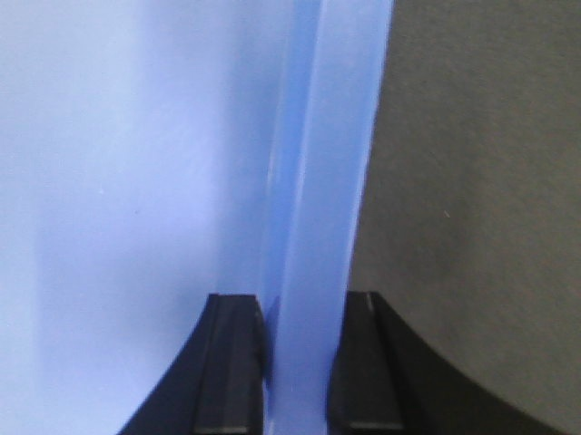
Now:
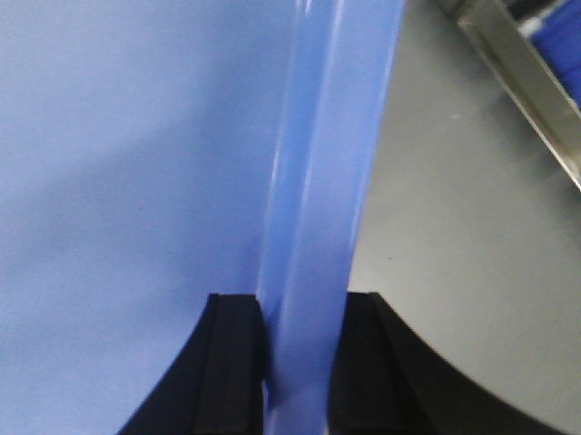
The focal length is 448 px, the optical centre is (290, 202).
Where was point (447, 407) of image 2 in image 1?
on the gripper
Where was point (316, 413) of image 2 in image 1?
moved
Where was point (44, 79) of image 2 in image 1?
[52, 272]
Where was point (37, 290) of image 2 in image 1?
out of view
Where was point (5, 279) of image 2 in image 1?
out of view
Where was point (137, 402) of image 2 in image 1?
out of view
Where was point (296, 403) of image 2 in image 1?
moved
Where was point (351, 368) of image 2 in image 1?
on the gripper
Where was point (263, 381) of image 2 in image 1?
moved
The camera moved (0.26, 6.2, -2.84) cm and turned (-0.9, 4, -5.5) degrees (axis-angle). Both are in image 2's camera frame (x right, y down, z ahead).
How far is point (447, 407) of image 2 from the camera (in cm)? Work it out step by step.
Match in image 1: it moves with the camera, so can't triangulate
Depth: about 6.6 cm
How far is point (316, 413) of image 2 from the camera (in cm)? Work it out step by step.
Match in image 1: it moved, so can't triangulate
Depth: about 9.8 cm
